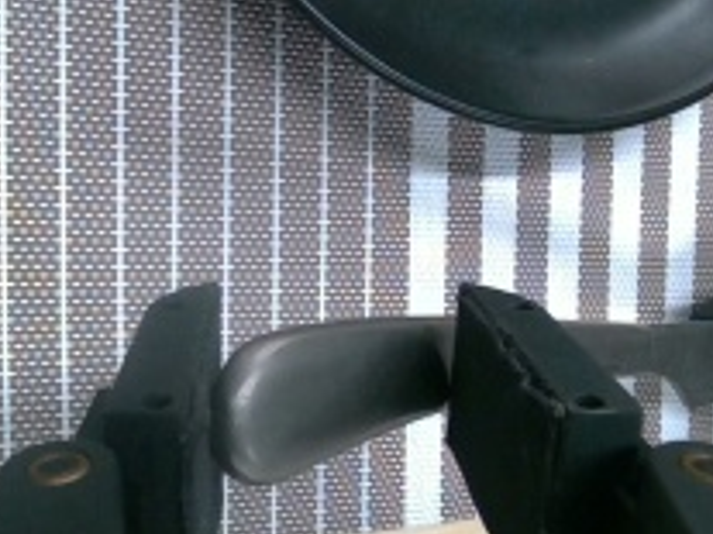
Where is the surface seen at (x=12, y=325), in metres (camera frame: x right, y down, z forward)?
(-0.077, 0.013, 0.159)

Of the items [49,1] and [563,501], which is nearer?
[563,501]

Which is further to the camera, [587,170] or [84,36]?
[587,170]

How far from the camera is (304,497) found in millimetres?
192

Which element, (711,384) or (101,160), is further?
(711,384)

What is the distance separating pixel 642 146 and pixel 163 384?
200 mm

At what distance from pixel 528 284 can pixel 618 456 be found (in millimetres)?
148

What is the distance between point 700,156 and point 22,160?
0.662ft

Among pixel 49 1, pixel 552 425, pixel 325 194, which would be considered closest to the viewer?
pixel 552 425

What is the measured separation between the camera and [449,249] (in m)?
0.209

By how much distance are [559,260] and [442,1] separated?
0.267 ft

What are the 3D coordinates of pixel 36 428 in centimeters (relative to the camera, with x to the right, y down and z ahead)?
(-7.3, 3.7, 16.2)

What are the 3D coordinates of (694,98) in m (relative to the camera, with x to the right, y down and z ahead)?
(0.086, -0.043, 0.206)

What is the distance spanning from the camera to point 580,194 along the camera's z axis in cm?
22.8

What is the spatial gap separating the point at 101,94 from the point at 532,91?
0.341 feet

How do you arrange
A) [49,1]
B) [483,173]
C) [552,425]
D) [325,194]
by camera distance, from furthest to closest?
[483,173]
[325,194]
[49,1]
[552,425]

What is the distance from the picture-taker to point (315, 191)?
191 mm

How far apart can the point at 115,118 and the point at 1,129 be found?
2.5 cm

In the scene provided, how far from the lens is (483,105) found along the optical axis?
0.180 metres

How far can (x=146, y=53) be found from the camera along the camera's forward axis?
0.561 feet

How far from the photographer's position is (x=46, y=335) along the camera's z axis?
16.2 centimetres

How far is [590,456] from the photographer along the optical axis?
0.248ft

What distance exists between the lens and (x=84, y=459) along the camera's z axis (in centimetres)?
6.6
